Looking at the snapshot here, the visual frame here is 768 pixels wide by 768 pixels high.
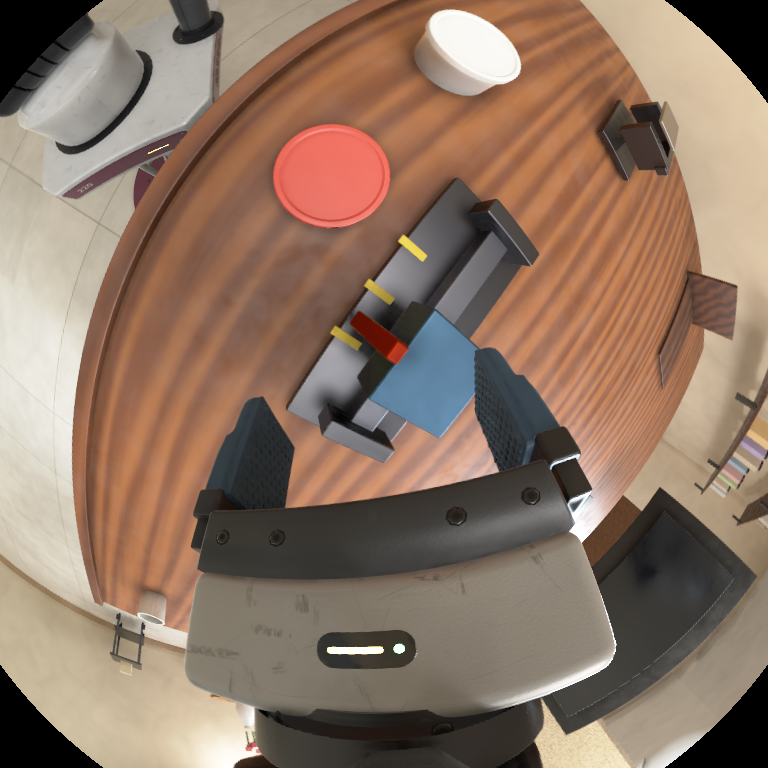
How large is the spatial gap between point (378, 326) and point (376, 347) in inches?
0.69

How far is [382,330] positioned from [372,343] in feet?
0.035

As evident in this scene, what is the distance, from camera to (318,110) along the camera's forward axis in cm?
16.8

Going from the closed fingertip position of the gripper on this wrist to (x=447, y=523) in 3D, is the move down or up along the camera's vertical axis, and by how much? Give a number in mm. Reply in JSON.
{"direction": "down", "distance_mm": 21}

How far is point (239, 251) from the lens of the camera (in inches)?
8.08

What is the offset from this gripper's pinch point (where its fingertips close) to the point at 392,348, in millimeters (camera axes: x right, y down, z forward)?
(10, -31, 38)

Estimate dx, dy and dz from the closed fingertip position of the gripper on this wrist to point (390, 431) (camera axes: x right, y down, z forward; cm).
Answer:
(1.2, 4.2, 17.6)

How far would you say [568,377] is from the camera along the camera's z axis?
39.3 cm

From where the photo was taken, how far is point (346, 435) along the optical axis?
23.6cm

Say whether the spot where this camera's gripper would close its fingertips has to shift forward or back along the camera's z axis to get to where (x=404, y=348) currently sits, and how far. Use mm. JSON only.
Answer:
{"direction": "forward", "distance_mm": 40}

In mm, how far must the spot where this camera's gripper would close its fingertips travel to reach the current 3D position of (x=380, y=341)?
61

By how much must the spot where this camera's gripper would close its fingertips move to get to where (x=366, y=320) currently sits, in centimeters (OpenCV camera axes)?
(-0.8, -5.6, 7.3)

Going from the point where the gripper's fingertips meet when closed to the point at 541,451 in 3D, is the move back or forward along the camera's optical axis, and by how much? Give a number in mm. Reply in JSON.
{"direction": "back", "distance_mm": 60}

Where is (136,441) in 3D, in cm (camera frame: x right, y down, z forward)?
(-27.9, 6.5, 23.4)

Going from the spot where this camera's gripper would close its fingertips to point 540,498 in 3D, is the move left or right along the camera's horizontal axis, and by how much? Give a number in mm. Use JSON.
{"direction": "right", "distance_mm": 40}

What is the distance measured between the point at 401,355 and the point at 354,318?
0.066 meters

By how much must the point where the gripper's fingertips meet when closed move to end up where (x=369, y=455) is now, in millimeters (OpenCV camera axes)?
(-8, 54, 121)

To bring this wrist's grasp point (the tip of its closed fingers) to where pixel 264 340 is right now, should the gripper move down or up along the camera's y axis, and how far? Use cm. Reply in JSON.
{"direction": "up", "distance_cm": 4.9}

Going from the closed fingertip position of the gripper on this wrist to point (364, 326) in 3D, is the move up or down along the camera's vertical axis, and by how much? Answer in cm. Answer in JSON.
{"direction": "up", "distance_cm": 5.1}

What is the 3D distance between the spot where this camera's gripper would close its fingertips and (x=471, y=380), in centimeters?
10.7
